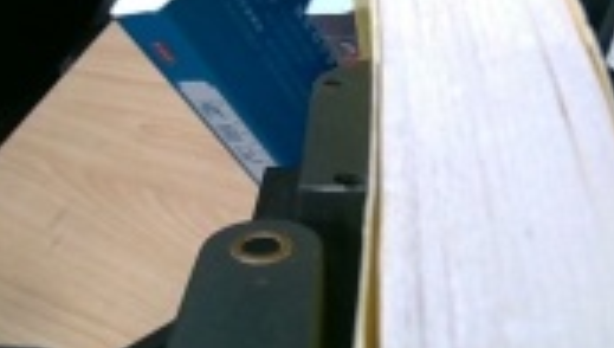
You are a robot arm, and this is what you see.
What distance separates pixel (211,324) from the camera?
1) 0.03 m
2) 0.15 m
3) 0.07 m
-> 3
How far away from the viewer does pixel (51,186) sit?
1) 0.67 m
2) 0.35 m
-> 1
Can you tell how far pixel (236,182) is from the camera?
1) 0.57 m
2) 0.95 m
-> 1
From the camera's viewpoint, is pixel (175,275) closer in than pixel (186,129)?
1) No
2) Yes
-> 2
